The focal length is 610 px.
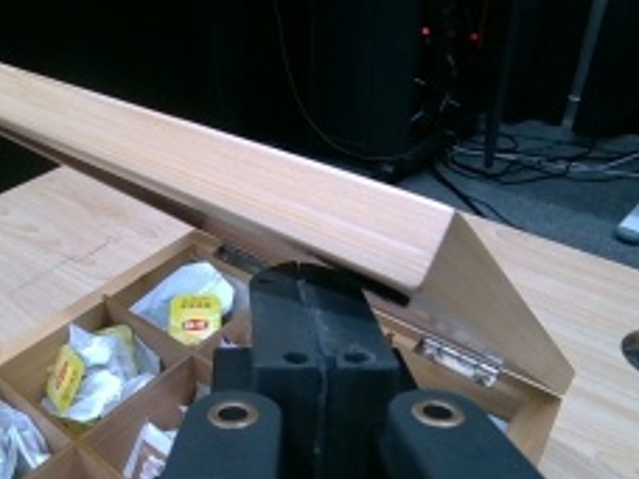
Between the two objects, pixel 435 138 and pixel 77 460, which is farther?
pixel 435 138

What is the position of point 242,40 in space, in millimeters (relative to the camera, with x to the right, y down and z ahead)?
(-206, -521, 1609)

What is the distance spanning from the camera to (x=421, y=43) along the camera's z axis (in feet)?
5.91

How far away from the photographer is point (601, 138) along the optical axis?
214.1 centimetres

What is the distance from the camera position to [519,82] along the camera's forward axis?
7.277 ft

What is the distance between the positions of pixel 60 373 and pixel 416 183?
169.7 centimetres

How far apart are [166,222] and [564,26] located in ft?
6.38

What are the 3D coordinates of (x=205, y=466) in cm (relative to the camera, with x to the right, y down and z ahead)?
(-1.2, 2.3, 6.0)

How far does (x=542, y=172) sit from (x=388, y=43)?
2.157 feet

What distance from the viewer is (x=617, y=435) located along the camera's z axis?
0.35 m

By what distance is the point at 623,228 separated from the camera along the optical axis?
1.65m

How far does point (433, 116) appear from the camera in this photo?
1994mm

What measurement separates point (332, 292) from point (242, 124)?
1.71 metres

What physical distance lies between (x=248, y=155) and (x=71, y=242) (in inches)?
17.87

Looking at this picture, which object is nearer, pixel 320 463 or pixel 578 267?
pixel 320 463

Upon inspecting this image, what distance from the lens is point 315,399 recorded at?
0.08 m

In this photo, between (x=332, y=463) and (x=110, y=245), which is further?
(x=110, y=245)

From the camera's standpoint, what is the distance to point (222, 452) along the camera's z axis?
0.06 metres

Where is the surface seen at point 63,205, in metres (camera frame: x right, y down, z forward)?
(-0.239, -0.032, 0.545)

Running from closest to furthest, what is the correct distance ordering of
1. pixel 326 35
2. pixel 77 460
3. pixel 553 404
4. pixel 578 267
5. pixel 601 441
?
pixel 77 460 → pixel 553 404 → pixel 601 441 → pixel 578 267 → pixel 326 35

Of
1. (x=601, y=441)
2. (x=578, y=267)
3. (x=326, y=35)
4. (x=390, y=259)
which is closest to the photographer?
(x=390, y=259)

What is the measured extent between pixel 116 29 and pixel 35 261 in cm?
94.1

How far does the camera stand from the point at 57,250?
0.49 metres
